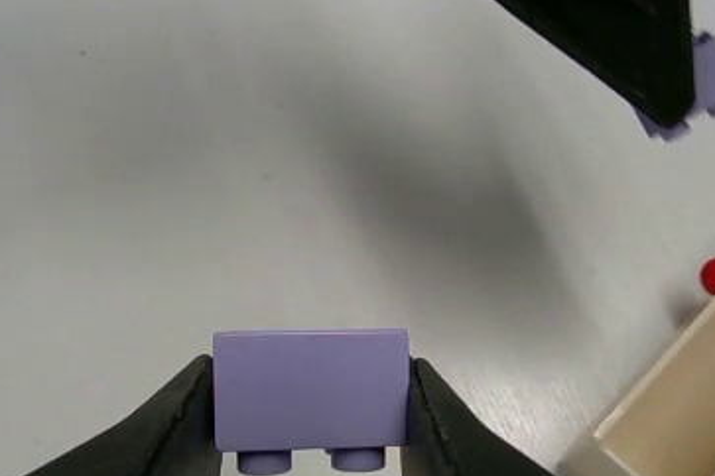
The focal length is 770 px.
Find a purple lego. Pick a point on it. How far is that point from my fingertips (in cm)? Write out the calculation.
Where the fingertips would meet: at (314, 377), depth ≈ 14.9 cm
Purple lego: at (292, 388), depth ≈ 12.6 cm
Forward = object depth - fingertip depth = 12.6 - 14.9 = -2.3 cm
Right of the fingertips ≈ -0.3 cm
Down from the fingertips ≈ -0.1 cm
Straight-line distance = √(forward² + right² + down²) = √((-2.3)² + (-0.3)² + (-0.1)²) = 2.3 cm
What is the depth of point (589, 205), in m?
0.423
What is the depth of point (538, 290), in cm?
40.9
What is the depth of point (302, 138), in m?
0.455
